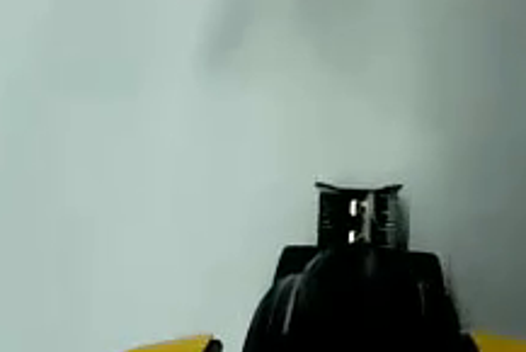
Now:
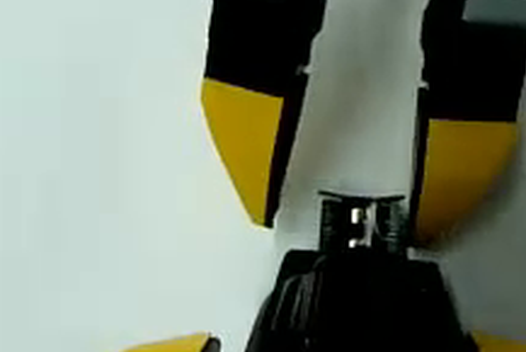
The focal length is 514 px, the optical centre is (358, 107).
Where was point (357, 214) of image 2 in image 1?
[355, 207]
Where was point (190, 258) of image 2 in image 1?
[190, 251]
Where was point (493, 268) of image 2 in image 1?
[495, 259]
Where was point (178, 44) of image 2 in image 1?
[174, 35]
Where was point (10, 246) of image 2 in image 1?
[12, 243]
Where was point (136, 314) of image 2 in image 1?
[138, 308]
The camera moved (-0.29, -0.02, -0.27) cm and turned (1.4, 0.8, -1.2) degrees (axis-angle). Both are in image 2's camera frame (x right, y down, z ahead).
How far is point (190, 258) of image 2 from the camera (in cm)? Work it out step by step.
In image 1: (190, 251)
Lens distortion: too large to triangulate
Estimated depth ≈ 16.4 cm
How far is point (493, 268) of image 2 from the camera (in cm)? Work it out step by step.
In image 1: (495, 259)
Lens distortion: too large to triangulate
Estimated depth ≈ 16.8 cm
